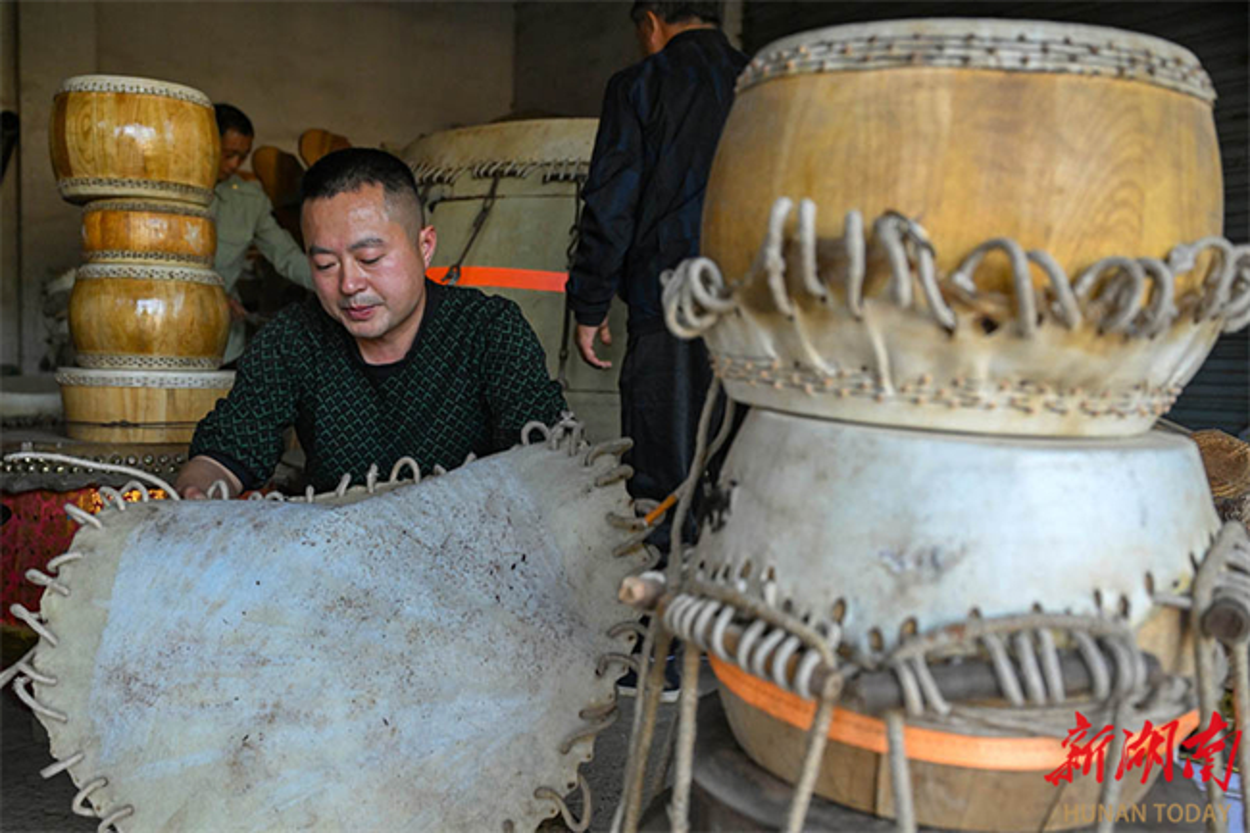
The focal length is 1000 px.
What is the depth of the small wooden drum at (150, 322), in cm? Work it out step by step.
Endpoints: (69, 314), (230, 318)
Physical span ≈ 36.3 cm
Span in pixels = √((230 − 69)² + (318 − 314)²) = 161 px
Distance from the camera = focal length × physical span ÷ span in pixels = 1000 × 36.3 ÷ 161 = 225.5 cm
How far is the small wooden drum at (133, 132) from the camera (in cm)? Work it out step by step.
Endpoints: (49, 140), (218, 140)
Physical span ≈ 37.1 cm
Span in pixels = 218 − 49 = 169 px
Distance from the camera = focal length × physical span ÷ span in pixels = 1000 × 37.1 ÷ 169 = 219.5 cm
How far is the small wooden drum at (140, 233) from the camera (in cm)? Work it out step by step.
Endpoints: (80, 228), (216, 235)
Physical span ≈ 30.6 cm
Span in pixels = √((216 − 80)² + (235 − 228)²) = 136 px
Distance from the camera = focal length × physical span ÷ span in pixels = 1000 × 30.6 ÷ 136 = 225.0 cm
